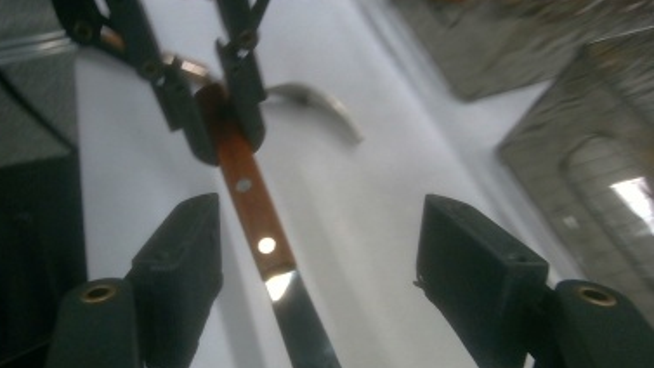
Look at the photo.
The true width of the wooden handle located at (x=259, y=223) is 1.3 cm.
The wooden handle located at (x=259, y=223) appears at a camera distance of 13.6 cm.
